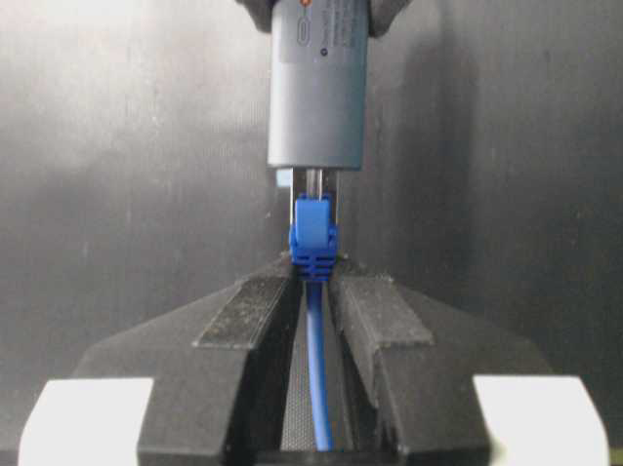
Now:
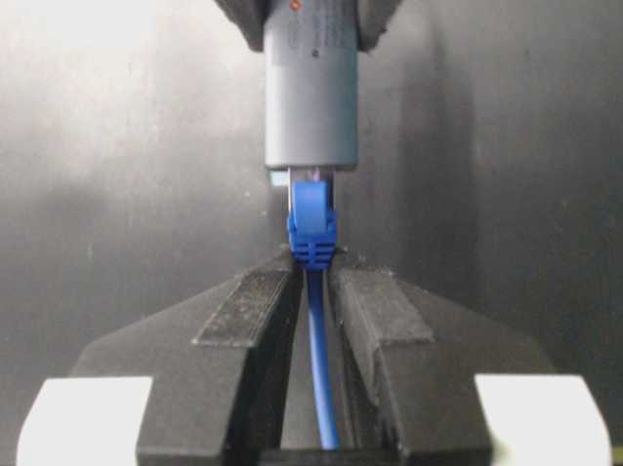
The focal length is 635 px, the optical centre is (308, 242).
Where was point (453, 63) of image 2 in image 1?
[469, 62]
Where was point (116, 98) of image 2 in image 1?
[114, 86]
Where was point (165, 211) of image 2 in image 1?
[165, 208]
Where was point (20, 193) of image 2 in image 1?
[12, 184]
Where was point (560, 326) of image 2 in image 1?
[567, 339]
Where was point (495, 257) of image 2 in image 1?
[504, 267]
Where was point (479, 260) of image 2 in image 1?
[488, 270]
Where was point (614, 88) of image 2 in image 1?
out of view
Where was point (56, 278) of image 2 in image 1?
[50, 275]
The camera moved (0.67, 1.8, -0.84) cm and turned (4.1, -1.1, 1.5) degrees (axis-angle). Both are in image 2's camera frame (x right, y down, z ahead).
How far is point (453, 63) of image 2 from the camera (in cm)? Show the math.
Same point in image 1: (469, 62)
Lens distortion: small
Corrected for the turn = (469, 62) rotated by (-4.1, 1.1, -1.5) degrees = (475, 105)
Shift in y = 105 - 63 = 42 px
Pixels from centre = 105 - 242 = -137 px
Depth = (focal length × move down - pixels from centre × move ahead) / shift = (635 × 1.8 - (-137) × (-0.84)) / 42 = (1143 - 115.08) / 42 = 1027.92 / 42 = 24.5 cm
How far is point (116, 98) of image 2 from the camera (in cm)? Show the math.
Same point in image 1: (114, 86)
Lens distortion: small
Corrected for the turn = (114, 86) rotated by (-4.1, 1.1, -1.5) degrees = (127, 139)
Shift in y = 139 - 98 = 41 px
Pixels from centre = 139 - 242 = -103 px
Depth = (focal length × move down - pixels from centre × move ahead) / shift = (635 × 1.8 - (-103) × (-0.84)) / 41 = (1143 - 86.52) / 41 = 1056.48 / 41 = 25.8 cm
